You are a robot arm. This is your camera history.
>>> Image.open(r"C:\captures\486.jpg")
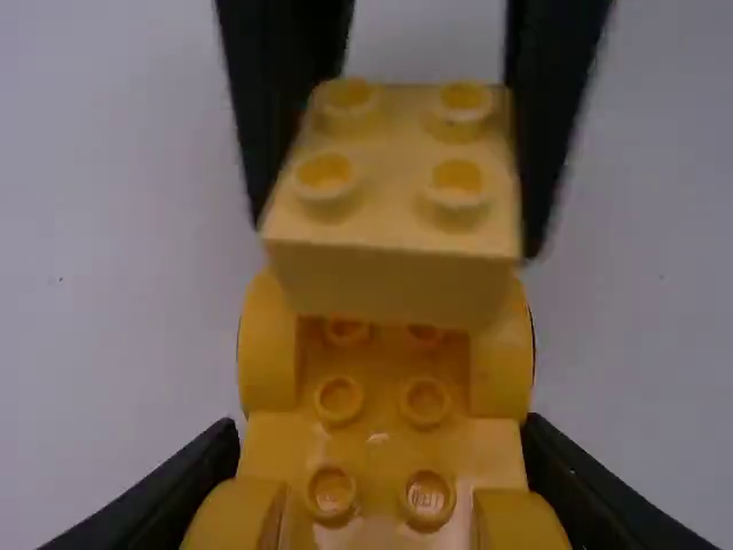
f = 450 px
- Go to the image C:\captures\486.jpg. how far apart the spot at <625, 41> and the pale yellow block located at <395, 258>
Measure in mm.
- Approximately 223 mm.
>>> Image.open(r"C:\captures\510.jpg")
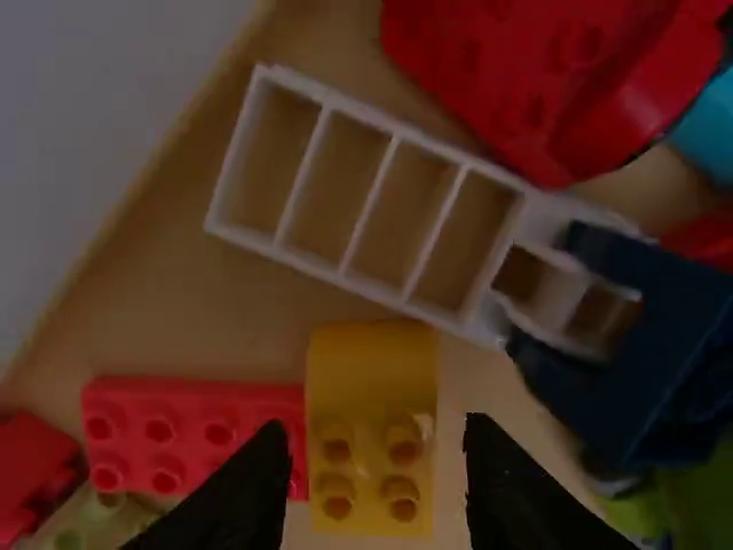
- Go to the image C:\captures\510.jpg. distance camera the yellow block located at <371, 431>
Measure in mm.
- That's 108 mm.
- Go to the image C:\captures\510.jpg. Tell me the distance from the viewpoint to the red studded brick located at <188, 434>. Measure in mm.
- Maybe 120 mm.
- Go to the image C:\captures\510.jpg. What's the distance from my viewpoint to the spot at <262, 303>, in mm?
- About 120 mm.
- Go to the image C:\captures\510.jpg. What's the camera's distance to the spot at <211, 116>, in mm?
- Maybe 108 mm.
